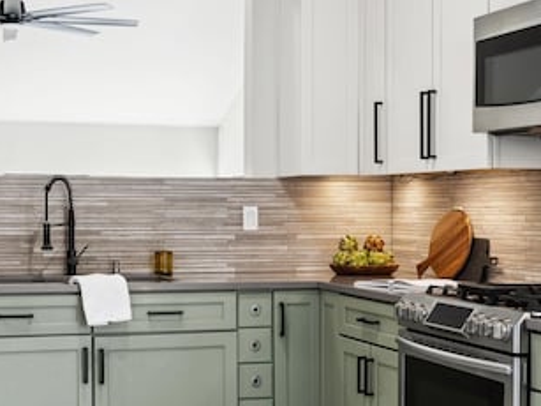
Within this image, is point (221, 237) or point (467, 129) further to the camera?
point (221, 237)

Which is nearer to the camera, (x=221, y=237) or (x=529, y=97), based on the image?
(x=529, y=97)

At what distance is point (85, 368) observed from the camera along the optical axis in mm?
4386

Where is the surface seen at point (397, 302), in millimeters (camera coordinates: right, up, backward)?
(442, -349, -3973)

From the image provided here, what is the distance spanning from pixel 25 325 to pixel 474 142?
6.01 feet

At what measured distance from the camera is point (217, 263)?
205 inches

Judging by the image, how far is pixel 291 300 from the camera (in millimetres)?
4681

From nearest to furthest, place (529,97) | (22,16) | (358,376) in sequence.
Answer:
(529,97) < (358,376) < (22,16)

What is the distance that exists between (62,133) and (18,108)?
0.51 metres

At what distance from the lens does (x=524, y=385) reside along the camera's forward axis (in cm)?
318

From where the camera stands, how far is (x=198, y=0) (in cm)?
823

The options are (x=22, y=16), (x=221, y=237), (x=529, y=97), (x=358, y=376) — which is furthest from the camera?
(x=22, y=16)

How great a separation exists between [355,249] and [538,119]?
1.57 meters

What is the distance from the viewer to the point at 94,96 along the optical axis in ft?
30.7

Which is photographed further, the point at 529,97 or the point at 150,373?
the point at 150,373

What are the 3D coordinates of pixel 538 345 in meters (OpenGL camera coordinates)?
(0.73, -0.39, -3.13)

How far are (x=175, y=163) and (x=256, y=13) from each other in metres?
4.94

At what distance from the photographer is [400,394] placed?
3.93 meters

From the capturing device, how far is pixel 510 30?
3.78 metres

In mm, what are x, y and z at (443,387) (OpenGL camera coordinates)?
(547, -585, -3618)

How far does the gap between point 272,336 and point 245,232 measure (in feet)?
2.34

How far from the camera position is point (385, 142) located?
15.8ft

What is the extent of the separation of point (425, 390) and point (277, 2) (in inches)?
85.4
